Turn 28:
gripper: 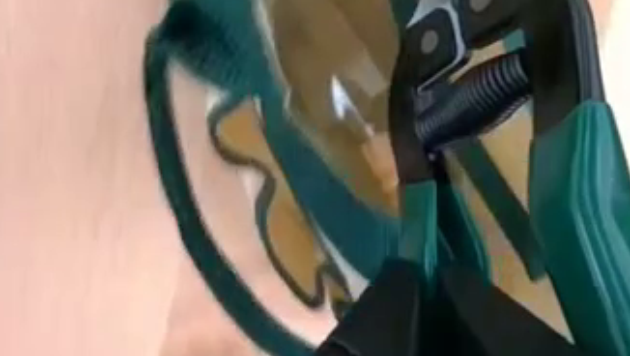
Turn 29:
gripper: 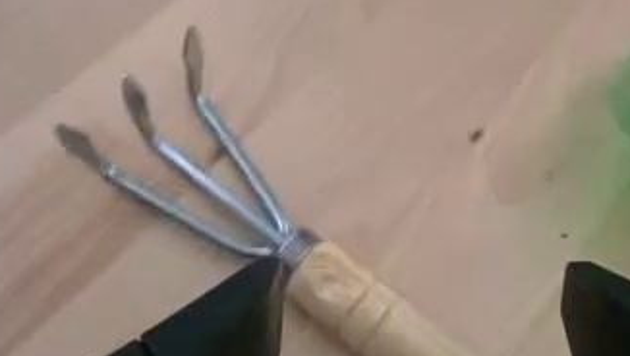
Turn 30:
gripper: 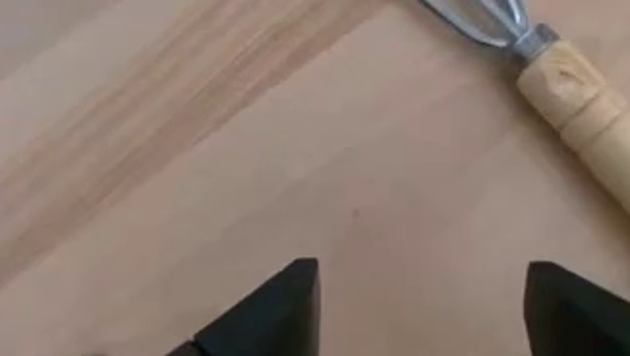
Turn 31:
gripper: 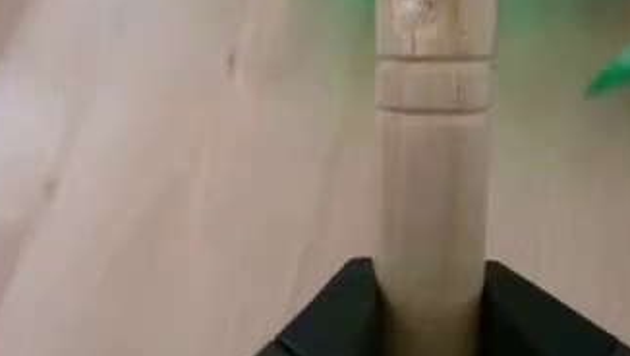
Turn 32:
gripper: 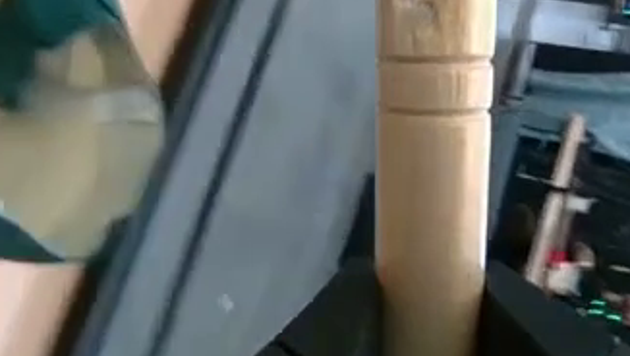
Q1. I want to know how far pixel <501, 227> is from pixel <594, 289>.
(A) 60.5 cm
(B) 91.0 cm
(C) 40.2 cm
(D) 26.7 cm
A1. A

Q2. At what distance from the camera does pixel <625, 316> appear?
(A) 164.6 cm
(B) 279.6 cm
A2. B

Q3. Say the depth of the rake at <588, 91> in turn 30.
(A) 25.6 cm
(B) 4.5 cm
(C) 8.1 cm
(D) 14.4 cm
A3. D

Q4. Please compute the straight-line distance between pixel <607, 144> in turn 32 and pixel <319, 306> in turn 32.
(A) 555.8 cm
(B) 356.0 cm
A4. B

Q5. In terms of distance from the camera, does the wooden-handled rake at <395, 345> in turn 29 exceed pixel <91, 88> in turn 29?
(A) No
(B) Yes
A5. A

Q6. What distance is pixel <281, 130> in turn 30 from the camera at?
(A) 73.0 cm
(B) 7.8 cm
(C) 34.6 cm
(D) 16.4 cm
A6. D

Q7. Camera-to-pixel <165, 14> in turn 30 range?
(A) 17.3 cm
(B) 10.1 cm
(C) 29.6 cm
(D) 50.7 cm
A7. A

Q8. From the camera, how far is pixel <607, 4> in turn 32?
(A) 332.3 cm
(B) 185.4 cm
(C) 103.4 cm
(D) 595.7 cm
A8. A

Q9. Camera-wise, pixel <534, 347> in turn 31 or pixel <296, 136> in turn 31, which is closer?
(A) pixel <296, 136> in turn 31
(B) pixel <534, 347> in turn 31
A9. B

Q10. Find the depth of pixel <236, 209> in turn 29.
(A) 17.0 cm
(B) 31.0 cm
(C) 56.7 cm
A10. A

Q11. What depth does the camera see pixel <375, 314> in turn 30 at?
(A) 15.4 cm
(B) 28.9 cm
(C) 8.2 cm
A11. A

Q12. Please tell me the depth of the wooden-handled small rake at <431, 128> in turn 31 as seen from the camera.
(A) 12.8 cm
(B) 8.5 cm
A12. B

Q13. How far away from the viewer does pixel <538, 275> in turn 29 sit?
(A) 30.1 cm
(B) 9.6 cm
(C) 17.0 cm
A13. C

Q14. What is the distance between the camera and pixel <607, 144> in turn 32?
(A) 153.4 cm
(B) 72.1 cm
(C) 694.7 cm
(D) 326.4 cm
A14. D

